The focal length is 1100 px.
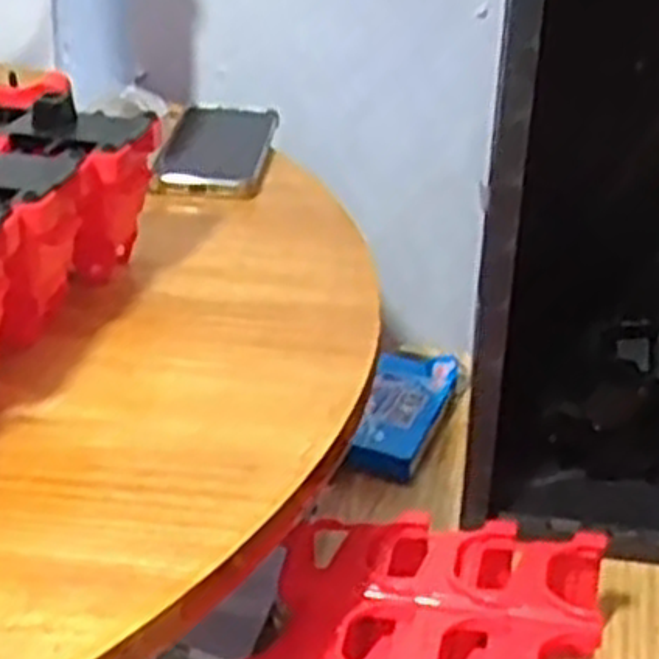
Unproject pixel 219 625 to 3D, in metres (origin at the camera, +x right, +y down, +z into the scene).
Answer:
(-0.129, 0.347, 1.292)

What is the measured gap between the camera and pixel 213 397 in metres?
0.554

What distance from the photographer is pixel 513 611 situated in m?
0.569

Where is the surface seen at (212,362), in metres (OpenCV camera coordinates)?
(-0.062, 0.018, 0.582)

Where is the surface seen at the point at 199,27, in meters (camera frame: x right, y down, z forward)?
(-0.119, -0.277, 1.010)

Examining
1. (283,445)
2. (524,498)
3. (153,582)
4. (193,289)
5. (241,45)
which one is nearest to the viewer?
(153,582)

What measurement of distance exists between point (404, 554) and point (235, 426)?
14.4 centimetres

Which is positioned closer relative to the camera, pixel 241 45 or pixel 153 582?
pixel 153 582

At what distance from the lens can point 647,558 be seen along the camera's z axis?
717 mm

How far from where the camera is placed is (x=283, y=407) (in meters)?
0.541

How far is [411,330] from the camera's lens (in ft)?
3.539

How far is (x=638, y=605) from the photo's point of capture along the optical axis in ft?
2.225

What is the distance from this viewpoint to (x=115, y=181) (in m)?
0.606

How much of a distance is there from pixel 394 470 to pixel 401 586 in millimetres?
195

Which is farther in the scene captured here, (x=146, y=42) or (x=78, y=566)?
(x=146, y=42)

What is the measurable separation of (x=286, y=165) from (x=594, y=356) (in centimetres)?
28.2

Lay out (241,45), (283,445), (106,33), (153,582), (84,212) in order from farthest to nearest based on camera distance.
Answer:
(241,45) > (106,33) > (84,212) > (283,445) > (153,582)

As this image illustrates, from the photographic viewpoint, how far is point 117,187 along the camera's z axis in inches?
23.97

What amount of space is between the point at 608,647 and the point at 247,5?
0.640m

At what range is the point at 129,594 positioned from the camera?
0.418 metres

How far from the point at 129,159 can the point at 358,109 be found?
45.7 cm

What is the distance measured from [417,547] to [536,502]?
16.1 centimetres

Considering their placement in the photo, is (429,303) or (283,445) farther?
(429,303)
